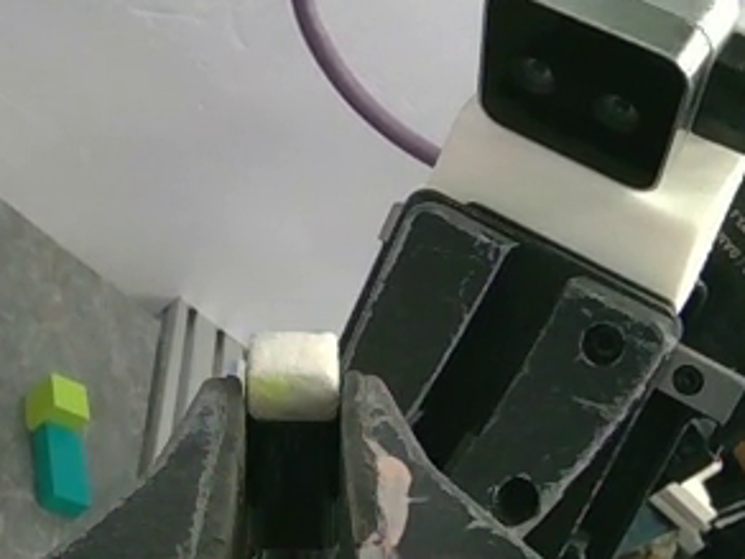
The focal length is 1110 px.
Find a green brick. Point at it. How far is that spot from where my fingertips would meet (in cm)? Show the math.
Where the fingertips would meet: pixel (293, 399), depth ≈ 14.9 cm
Green brick: pixel (62, 455), depth ≈ 60.4 cm
Ahead = object depth − fingertip depth = 60.4 − 14.9 = 45.5 cm
Right of the fingertips ≈ -13.3 cm
Down from the fingertips ≈ 8.8 cm
Straight-line distance = √(ahead² + right² + down²) = √(45.5² + (-13.3)² + 8.8²) = 48.2 cm
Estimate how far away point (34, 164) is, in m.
0.772
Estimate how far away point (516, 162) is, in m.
0.233
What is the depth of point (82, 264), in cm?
81.4
